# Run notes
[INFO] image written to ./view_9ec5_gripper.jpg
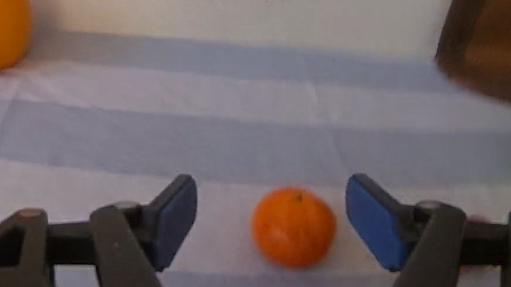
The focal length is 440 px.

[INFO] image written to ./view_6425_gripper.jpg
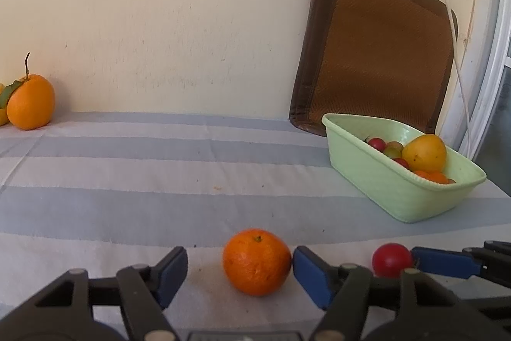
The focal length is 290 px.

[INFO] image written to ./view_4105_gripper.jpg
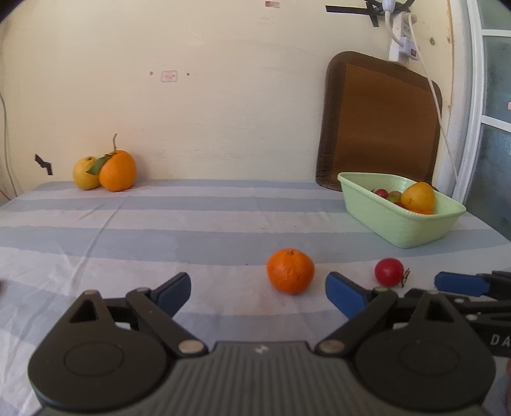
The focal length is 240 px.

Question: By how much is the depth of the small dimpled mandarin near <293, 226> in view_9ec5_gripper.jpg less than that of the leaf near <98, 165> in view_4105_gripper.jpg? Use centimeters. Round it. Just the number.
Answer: 18

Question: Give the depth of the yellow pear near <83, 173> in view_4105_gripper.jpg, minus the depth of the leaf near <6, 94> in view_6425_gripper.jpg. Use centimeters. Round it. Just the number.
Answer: 8

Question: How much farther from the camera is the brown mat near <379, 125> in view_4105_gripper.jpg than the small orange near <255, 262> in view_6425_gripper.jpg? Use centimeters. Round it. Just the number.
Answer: 32

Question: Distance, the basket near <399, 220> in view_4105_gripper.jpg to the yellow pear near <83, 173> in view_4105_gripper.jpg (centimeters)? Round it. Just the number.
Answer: 53

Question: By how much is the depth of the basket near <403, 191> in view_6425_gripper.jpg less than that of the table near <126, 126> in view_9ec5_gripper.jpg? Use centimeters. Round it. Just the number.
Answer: 4

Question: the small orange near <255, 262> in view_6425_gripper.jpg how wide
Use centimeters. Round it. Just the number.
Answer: 4

